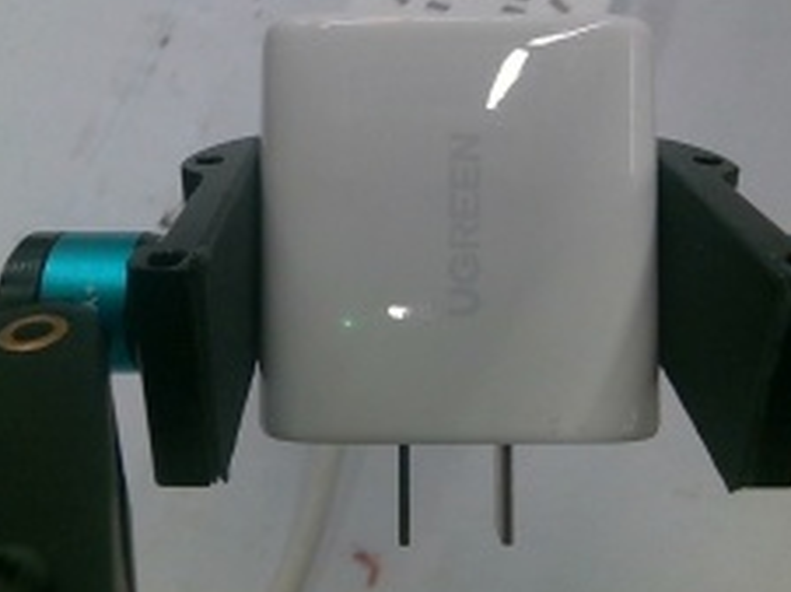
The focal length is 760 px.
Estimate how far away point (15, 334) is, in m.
0.07
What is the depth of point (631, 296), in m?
0.09
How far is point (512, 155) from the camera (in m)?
0.09
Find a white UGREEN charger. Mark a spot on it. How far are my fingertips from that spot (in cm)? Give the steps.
Where the fingertips would meet: pixel (446, 239), depth ~ 11.4 cm
White UGREEN charger: pixel (460, 127), depth ~ 9.2 cm
Forward = object depth - fingertip depth = 9.2 - 11.4 = -2.2 cm
Right of the fingertips ~ 0.0 cm
Down from the fingertips ~ -1.5 cm
Distance = sqrt(forward**2 + right**2 + down**2) = sqrt((-2.2)**2 + 0.0**2 + (-1.5)**2) = 2.7 cm
